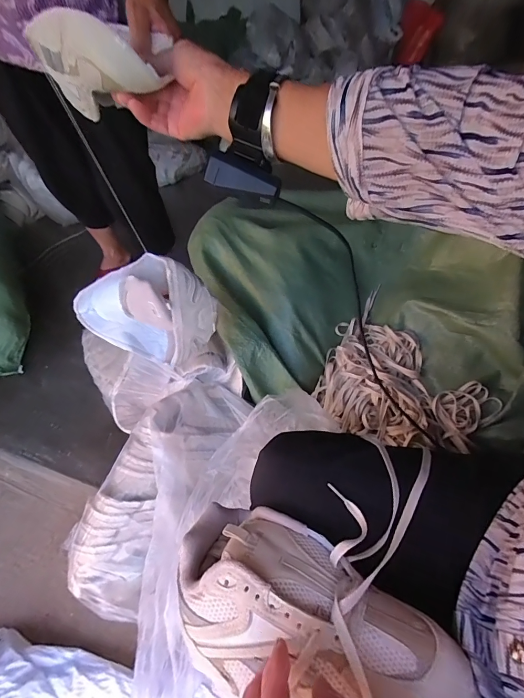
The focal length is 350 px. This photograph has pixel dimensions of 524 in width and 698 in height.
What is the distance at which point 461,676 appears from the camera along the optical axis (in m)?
0.246

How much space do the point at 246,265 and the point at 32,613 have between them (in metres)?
0.795

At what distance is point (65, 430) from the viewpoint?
34.93 inches

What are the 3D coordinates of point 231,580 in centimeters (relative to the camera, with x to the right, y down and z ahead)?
(-2.3, 17.6, 26.9)

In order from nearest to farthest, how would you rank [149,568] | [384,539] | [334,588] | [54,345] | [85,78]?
[334,588]
[384,539]
[85,78]
[149,568]
[54,345]

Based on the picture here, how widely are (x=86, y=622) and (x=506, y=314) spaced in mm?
932

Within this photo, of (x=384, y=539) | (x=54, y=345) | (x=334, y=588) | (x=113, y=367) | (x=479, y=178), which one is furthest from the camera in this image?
(x=54, y=345)

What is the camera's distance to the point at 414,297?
77.4 cm

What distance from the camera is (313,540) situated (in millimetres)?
316

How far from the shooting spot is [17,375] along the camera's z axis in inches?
40.36

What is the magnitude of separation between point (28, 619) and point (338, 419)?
0.693 metres

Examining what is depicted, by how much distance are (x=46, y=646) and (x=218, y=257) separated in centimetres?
78.3

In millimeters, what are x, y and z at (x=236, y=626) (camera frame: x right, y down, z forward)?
(-19, 206, 262)

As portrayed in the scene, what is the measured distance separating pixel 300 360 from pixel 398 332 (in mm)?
211

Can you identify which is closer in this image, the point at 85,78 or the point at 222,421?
the point at 85,78

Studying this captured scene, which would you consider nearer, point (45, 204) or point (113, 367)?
point (113, 367)

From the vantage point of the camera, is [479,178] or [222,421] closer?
[479,178]

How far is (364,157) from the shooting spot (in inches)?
10.47

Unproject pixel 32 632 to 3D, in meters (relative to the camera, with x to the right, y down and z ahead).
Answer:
(-0.415, 0.512, 0.639)

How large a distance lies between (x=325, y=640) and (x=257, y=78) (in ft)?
1.437

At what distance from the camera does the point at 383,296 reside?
82.7cm

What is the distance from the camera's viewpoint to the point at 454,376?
71.3cm

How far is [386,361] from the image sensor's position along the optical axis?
733 mm
